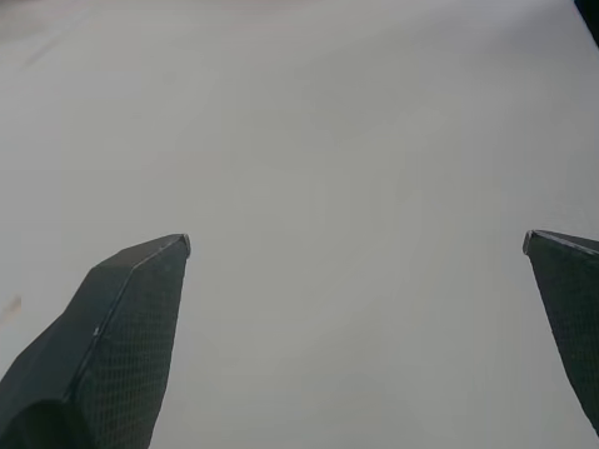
Q1. The point at (593, 317) nearer to the lens than the point at (587, 58)?
A1. yes

Q2. what depth is the point at (61, 330) at
Measure in centimeters.
A2. 6.5 centimeters, roughly.

Q3. Less than 4.2 centimeters between the lens and the point at (595, 272)?
A3. no

Q4. Camera distance of the point at (578, 374)? Measure in centimeters.
A4. 8.4 centimeters.

Q5. What distance is the point at (572, 339) from the camera at? Measure in centimeters.
A5. It's about 8.7 centimeters away.

